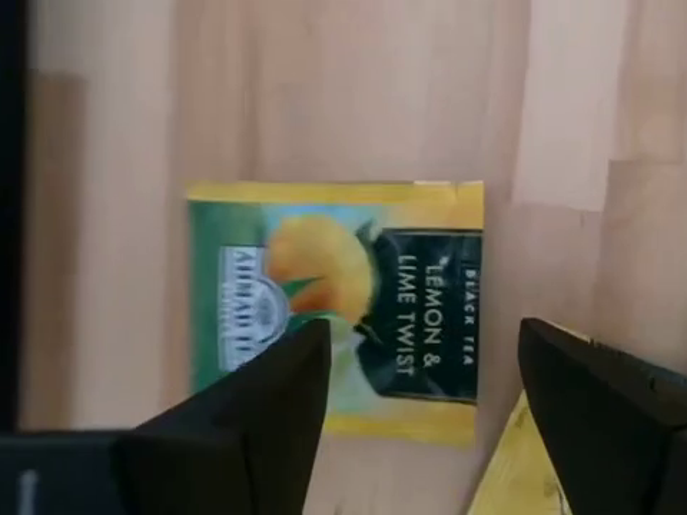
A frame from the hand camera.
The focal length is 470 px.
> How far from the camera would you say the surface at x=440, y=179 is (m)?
0.113 metres
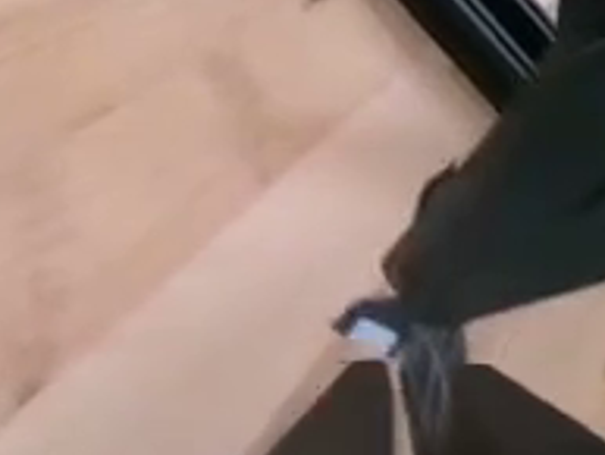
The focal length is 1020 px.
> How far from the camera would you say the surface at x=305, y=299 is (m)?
0.303 metres
